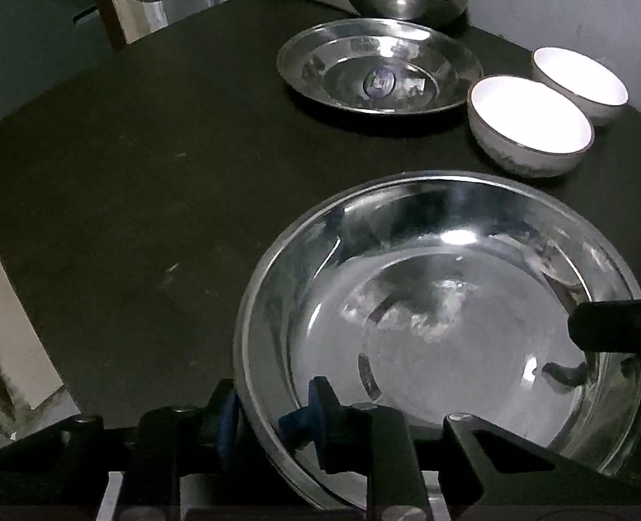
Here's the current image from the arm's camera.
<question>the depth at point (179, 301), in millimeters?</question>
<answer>222 millimeters</answer>
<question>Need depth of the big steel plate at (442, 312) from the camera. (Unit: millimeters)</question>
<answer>200 millimeters</answer>
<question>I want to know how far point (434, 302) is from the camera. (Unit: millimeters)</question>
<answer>201 millimeters</answer>
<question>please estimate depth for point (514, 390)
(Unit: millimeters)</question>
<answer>180 millimeters</answer>
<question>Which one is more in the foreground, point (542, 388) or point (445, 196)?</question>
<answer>point (542, 388)</answer>
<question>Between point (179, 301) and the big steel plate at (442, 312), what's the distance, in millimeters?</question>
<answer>131 millimeters</answer>
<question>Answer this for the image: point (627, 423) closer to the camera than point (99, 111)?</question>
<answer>yes</answer>
